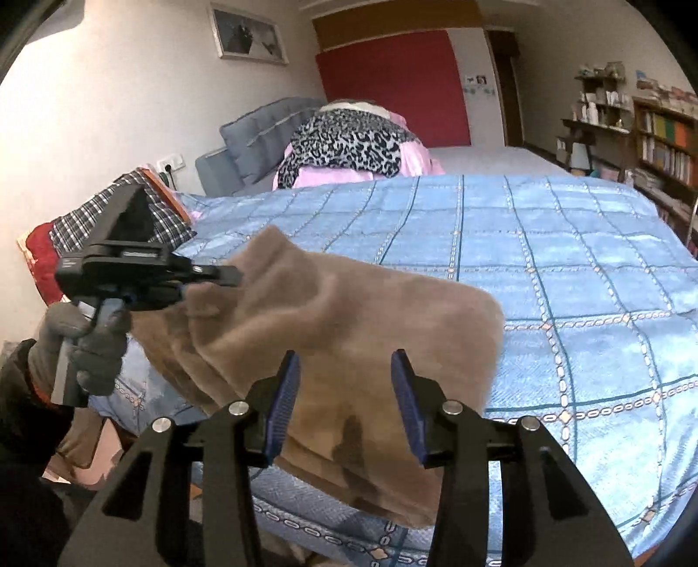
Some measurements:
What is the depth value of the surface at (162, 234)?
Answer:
Around 0.70 m
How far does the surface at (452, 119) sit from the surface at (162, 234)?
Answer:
Around 3.45 m
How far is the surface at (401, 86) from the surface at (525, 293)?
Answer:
Around 3.57 m
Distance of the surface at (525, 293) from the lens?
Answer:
Around 0.31 m
